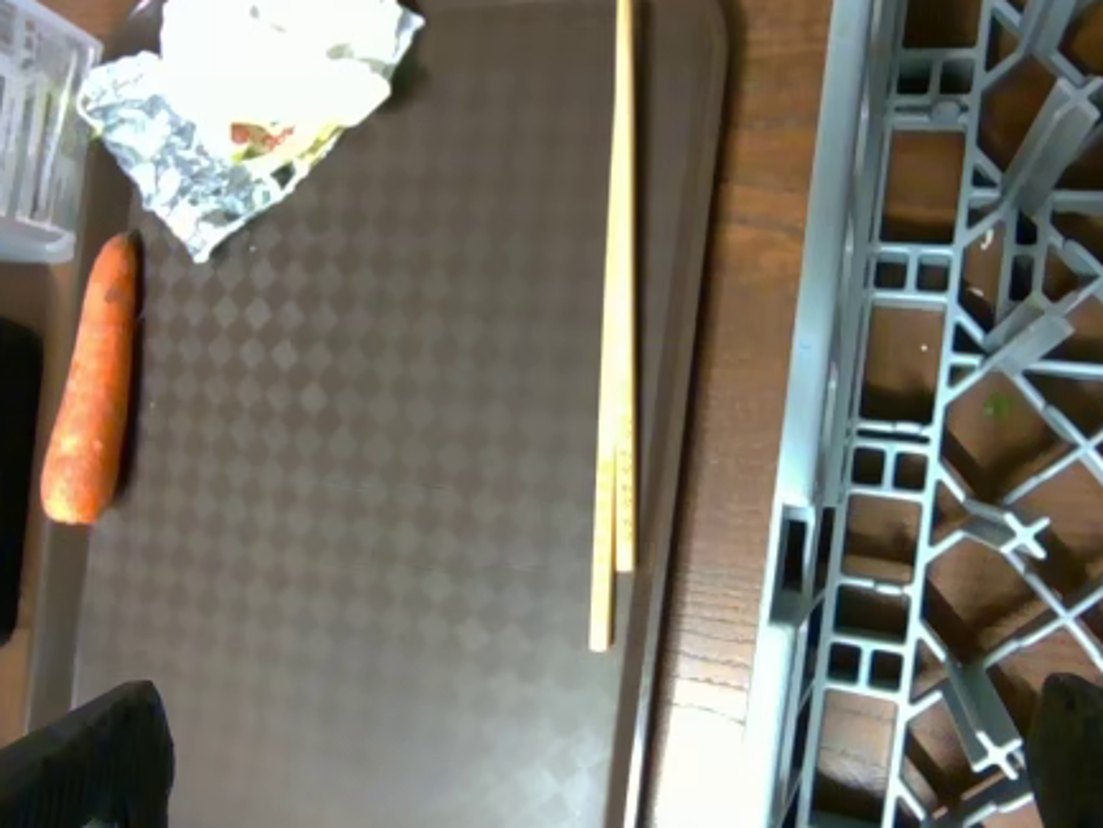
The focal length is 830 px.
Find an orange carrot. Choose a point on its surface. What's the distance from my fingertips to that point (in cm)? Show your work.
Where the fingertips would meet: at (606, 750), depth ≈ 9.5 cm
Orange carrot: at (87, 436), depth ≈ 36.9 cm
Ahead = object depth - fingertip depth = 36.9 - 9.5 = 27.4 cm
Right of the fingertips ≈ -23.4 cm
Down from the fingertips ≈ -3.9 cm
Distance = √(ahead² + right² + down²) = √(27.4² + (-23.4)² + (-3.9)²) = 36.2 cm
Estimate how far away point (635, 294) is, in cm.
31.8
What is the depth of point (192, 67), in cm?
35.3
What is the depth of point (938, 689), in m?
0.269
